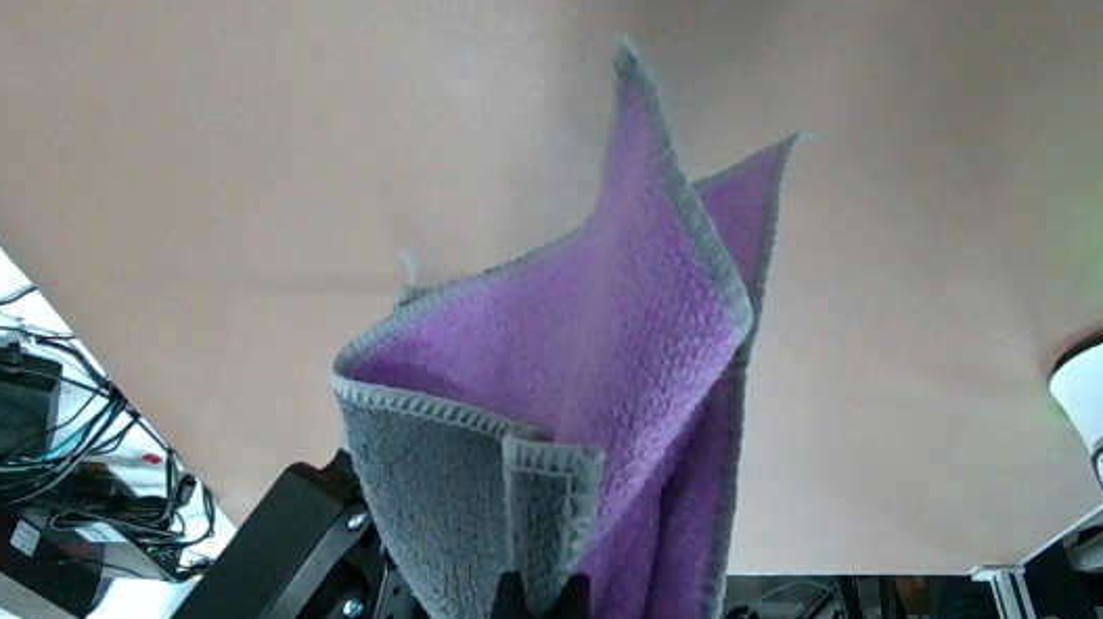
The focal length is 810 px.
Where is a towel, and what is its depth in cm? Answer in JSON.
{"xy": [541, 408], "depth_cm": 16.7}
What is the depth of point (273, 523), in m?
0.313
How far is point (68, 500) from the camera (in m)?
1.002
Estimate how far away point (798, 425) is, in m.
0.901
